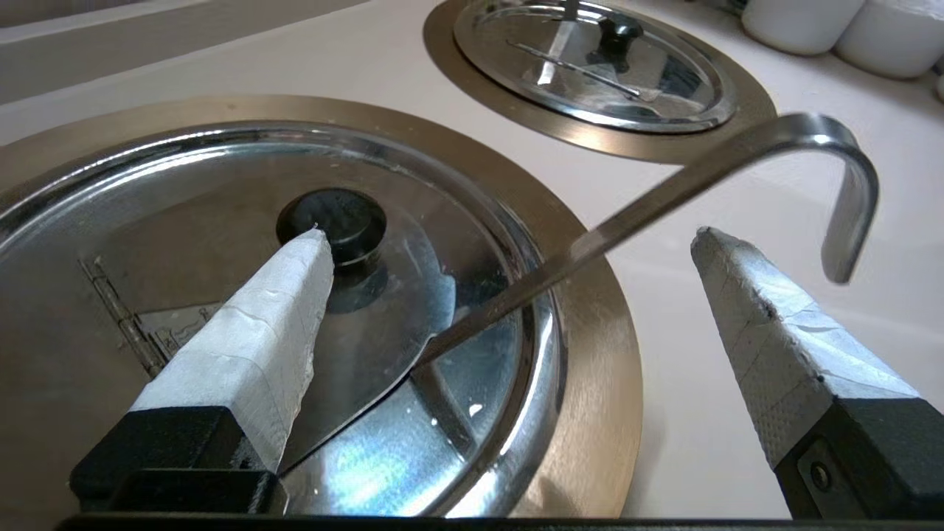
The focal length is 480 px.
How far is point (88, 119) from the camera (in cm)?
24.6
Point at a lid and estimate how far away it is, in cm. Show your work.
Position in the image: (601, 65)
Edges: (453, 28), (735, 98)
Span in pixels = √((735 - 453)² + (98 - 28)²) = 291 px
Actual span ≈ 24.5 cm
Distance = focal length × actual span / span in pixels = 480 × 24.5 / 291 = 40.4 cm
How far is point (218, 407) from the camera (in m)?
0.073
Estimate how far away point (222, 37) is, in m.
0.319
